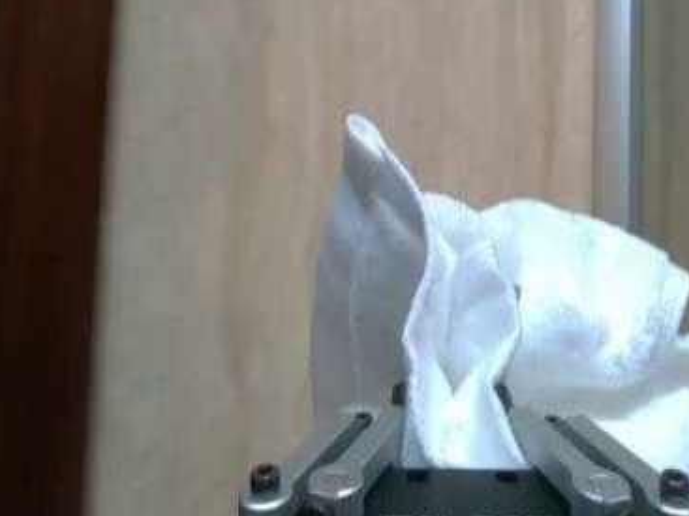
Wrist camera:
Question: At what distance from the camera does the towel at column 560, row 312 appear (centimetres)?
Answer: 20.7

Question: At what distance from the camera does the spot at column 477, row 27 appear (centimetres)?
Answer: 53.7

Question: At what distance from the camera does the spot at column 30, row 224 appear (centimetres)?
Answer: 32.5

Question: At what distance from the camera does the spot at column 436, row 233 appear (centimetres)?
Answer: 20.0

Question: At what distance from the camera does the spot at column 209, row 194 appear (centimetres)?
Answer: 39.5

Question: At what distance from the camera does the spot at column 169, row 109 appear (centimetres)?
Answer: 38.0

